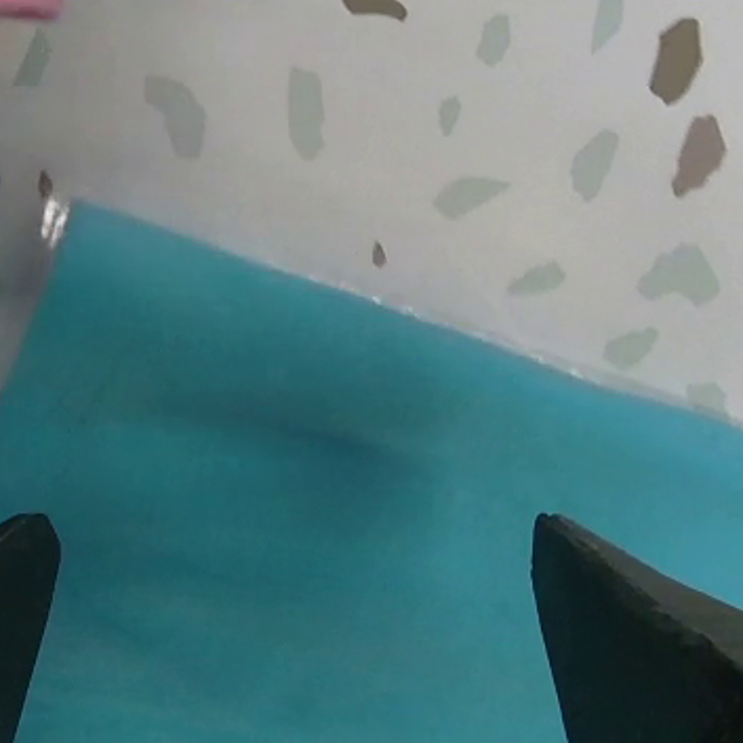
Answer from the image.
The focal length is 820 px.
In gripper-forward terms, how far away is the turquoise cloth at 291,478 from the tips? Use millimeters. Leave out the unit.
30
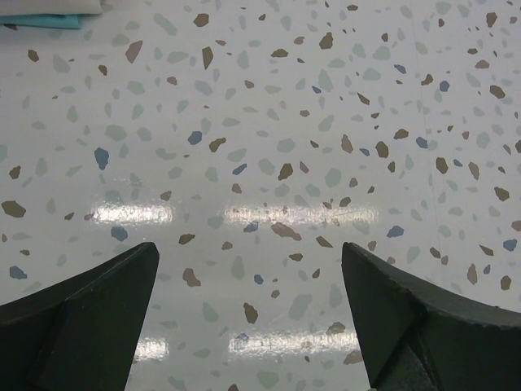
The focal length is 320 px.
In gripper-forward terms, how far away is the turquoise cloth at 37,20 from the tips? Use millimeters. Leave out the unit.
252
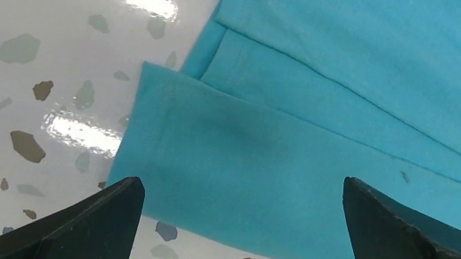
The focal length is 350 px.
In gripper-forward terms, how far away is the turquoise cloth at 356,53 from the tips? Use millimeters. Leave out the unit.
97
